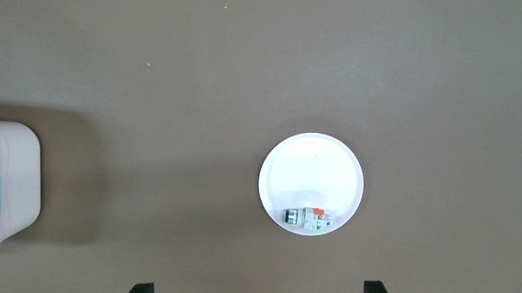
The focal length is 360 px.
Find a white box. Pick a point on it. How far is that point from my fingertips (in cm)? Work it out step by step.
Where the fingertips would meet: pixel (259, 288), depth ≈ 16.4 cm
White box: pixel (13, 145), depth ≈ 55.5 cm
Ahead = object depth - fingertip depth = 55.5 - 16.4 = 39.1 cm
Right of the fingertips ≈ -41.6 cm
Down from the fingertips ≈ -8.3 cm
Distance = √(ahead² + right² + down²) = √(39.1² + (-41.6)² + (-8.3)²) = 57.7 cm
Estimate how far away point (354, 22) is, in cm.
60.7
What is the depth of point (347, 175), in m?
0.636
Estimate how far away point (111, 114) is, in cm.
63.6
